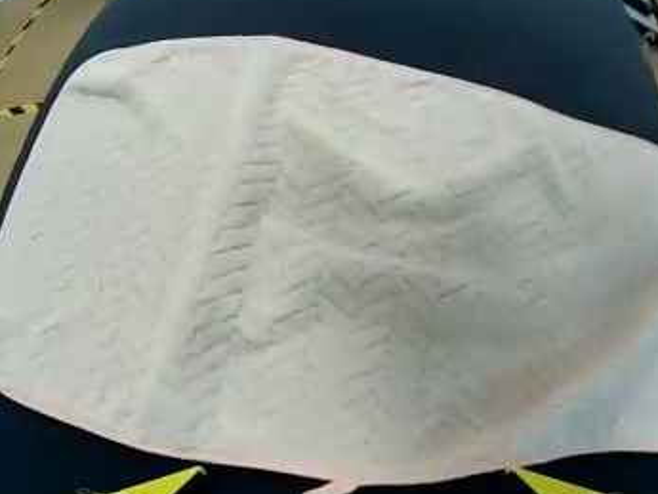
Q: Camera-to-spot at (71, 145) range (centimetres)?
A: 31.0 centimetres
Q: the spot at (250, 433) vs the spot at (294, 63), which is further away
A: The spot at (294, 63)
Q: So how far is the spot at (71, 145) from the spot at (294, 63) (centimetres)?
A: 21.2 centimetres
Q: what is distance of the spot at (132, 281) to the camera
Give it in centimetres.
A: 26.9 centimetres
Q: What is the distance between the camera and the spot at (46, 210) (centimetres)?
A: 29.1 centimetres
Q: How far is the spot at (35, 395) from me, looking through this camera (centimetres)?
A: 24.0 centimetres
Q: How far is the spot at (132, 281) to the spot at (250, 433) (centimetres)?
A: 13.8 centimetres
